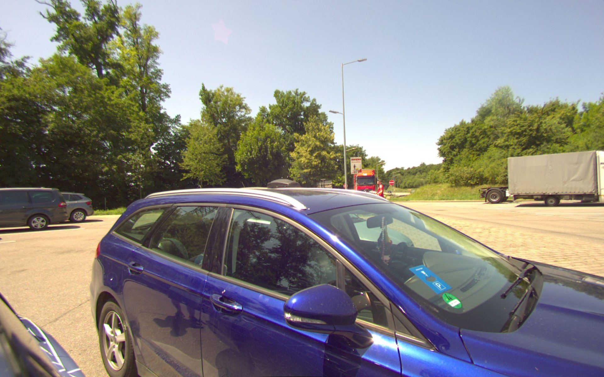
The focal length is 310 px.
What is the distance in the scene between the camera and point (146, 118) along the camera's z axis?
3472 centimetres

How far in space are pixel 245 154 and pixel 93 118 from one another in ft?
47.2

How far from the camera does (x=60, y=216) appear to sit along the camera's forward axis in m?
13.2

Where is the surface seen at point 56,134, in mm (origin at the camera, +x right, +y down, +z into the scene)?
(-19131, -4085, 24921)

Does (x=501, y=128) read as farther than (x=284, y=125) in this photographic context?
No

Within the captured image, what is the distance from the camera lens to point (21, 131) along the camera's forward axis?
71.2 feet

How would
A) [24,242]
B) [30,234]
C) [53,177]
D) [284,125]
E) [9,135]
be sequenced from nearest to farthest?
[24,242], [30,234], [9,135], [53,177], [284,125]

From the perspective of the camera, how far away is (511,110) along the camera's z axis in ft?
137

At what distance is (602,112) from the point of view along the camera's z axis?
33018mm

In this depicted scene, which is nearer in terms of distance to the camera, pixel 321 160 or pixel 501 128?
pixel 321 160

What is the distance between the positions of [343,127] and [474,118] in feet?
106

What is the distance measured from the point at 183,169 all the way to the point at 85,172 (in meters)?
12.3

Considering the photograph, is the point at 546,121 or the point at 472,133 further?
the point at 472,133

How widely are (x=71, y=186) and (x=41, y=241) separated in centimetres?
2021

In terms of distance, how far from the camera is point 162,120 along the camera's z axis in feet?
121

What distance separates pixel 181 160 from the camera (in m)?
38.0

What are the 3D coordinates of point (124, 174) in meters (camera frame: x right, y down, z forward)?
(-16.19, -1.18, 29.44)

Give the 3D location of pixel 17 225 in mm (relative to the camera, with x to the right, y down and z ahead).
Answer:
(-10890, 1448, 12216)

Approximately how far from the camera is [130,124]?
31.1m

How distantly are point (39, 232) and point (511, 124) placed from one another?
150ft

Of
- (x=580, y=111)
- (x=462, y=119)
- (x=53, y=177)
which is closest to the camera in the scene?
(x=53, y=177)

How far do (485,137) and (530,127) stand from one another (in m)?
13.1

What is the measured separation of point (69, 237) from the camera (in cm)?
1077
